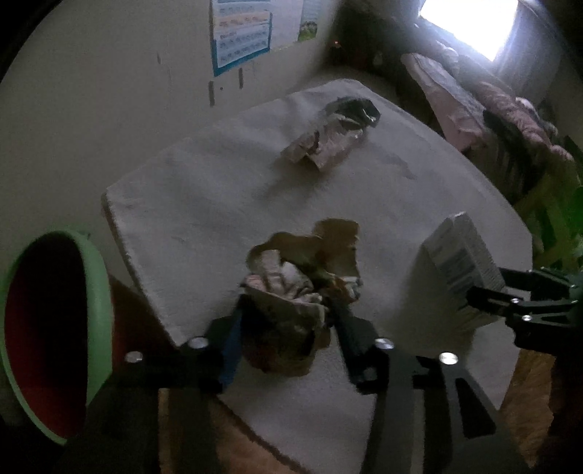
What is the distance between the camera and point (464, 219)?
approximately 16.8 centimeters

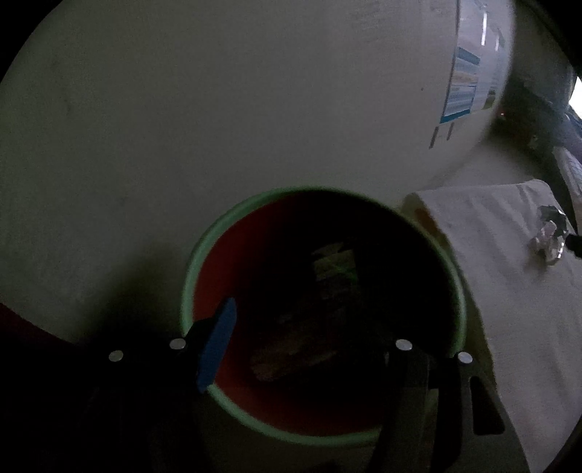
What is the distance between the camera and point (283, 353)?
approximately 21.9 centimeters

